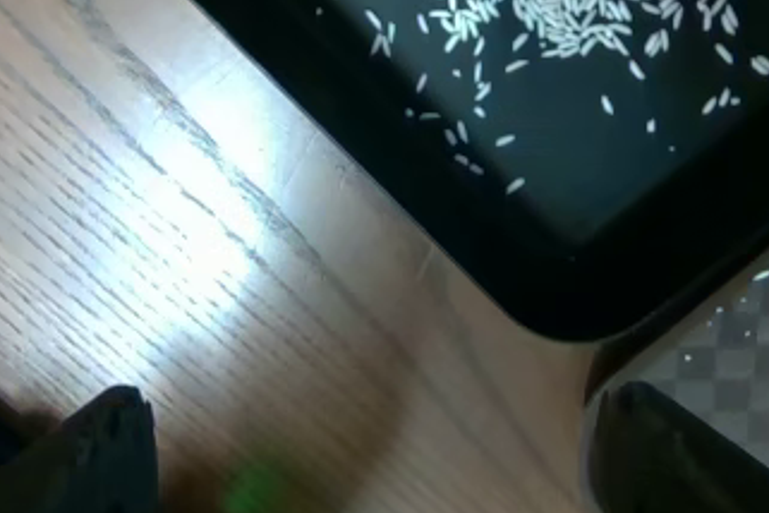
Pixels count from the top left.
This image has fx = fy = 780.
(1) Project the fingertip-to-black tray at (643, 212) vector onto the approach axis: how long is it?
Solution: approx. 138 millimetres
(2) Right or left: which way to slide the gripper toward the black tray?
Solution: right
